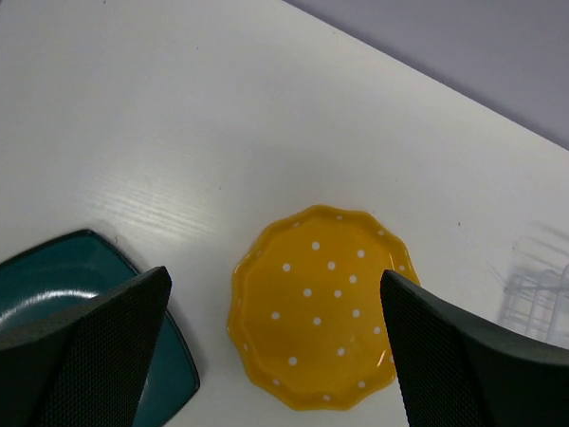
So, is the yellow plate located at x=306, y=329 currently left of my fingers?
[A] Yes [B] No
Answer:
[B]
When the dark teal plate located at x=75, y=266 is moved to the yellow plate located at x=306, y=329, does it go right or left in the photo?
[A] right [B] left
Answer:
[A]
